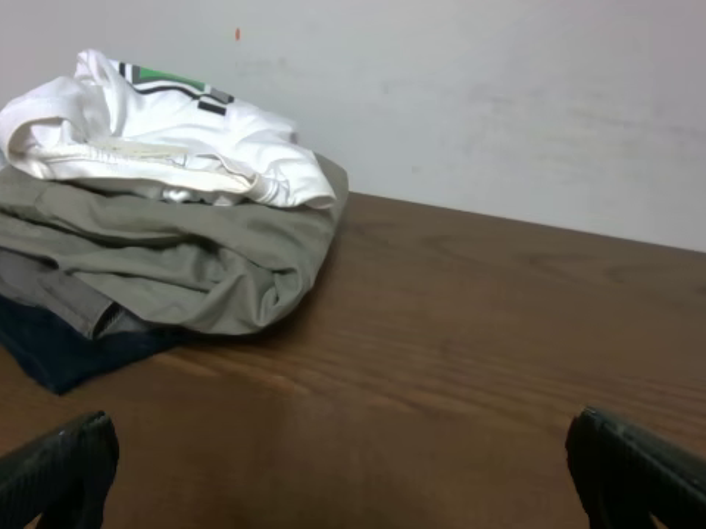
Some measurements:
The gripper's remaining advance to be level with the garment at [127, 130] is 13.0 inches.
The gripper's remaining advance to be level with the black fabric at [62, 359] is 6.7 inches.
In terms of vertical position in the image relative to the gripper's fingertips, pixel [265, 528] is further down.
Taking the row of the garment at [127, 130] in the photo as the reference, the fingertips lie below it.
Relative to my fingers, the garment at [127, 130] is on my left.
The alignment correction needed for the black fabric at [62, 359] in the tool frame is 7.0 inches to the left and 4.4 inches down.
